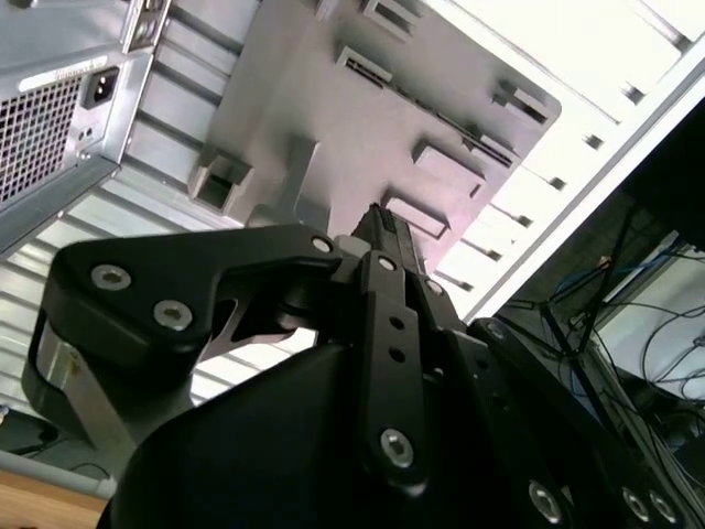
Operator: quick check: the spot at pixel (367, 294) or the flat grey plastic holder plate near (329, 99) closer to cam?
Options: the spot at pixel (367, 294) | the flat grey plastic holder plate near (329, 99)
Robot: the spot at pixel (367, 294)
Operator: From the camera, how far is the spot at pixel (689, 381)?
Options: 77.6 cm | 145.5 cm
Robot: 145.5 cm
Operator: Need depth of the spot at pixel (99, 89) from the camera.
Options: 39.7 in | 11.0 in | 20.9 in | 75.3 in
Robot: 11.0 in
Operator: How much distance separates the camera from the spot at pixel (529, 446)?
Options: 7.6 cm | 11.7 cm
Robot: 7.6 cm
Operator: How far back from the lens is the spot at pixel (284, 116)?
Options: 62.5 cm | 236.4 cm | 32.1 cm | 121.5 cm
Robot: 32.1 cm
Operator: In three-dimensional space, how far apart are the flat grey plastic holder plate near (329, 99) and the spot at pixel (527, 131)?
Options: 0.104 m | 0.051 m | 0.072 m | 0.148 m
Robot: 0.148 m
